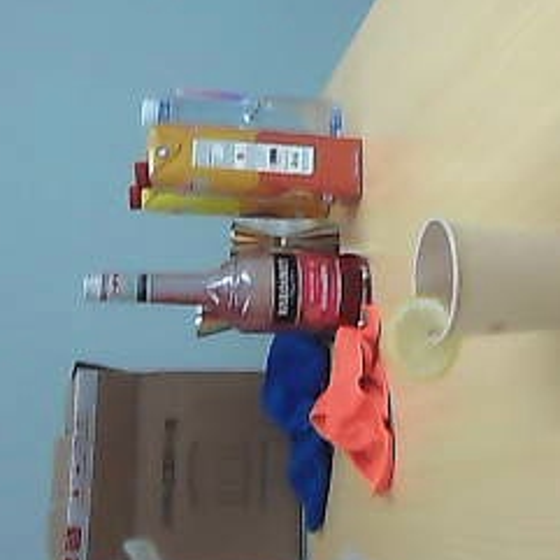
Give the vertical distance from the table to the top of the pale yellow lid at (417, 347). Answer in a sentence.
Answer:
The top of the pale yellow lid at (417, 347) is 0.106 meters above the table.
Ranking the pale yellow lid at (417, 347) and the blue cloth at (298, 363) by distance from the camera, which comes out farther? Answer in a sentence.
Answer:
For the pale yellow lid at (417, 347) versus the blue cloth at (298, 363), the deeper object is the blue cloth.
